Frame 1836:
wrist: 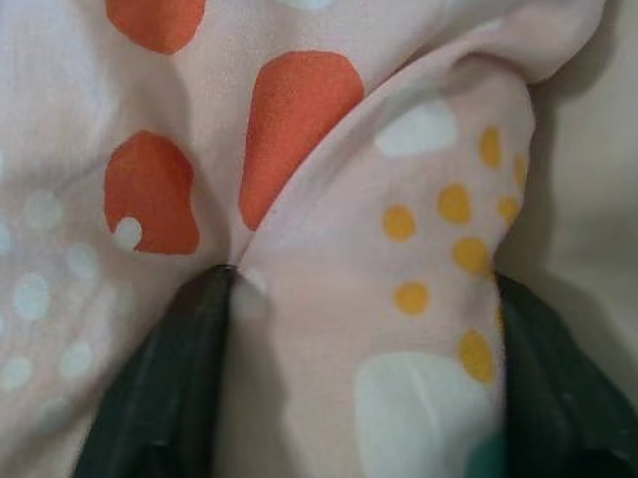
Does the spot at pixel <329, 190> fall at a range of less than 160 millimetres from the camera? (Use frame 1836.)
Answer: Yes.
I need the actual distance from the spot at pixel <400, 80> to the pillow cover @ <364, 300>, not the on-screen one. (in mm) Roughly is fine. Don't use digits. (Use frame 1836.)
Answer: Thirty-eight millimetres.
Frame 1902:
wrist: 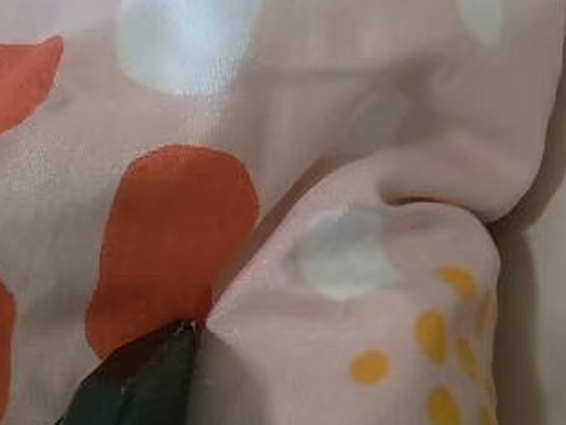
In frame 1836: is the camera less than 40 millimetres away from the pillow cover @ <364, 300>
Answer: No.
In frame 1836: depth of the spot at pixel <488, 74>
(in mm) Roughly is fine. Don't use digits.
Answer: Ninety-two millimetres.
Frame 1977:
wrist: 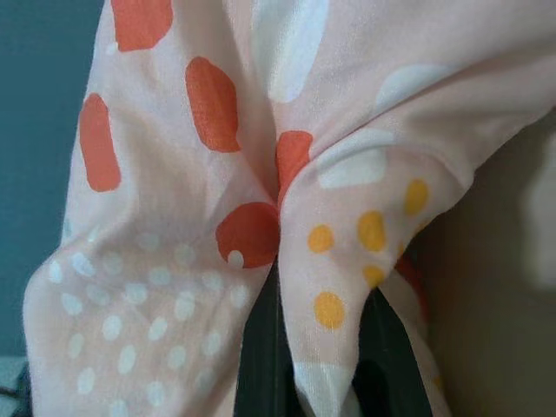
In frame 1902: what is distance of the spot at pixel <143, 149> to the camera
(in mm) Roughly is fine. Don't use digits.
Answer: One hundred two millimetres.
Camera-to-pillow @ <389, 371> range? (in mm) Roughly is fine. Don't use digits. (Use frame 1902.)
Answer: Ninety-nine millimetres.
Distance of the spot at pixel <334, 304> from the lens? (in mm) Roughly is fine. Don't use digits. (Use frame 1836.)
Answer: Eighty-seven millimetres.
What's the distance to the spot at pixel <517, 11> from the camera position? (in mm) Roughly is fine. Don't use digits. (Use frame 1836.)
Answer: Eighty-eight millimetres.
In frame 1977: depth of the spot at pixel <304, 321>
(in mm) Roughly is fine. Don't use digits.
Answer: Sixty-four millimetres.
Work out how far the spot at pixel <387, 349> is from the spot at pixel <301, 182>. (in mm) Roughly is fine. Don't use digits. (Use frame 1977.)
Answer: Thirty-seven millimetres.
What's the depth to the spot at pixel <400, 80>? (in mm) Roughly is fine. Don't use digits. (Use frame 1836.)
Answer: Eighty-seven millimetres.
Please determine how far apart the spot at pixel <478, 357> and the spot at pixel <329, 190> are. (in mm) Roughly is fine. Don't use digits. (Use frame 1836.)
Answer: Thirty-six millimetres.
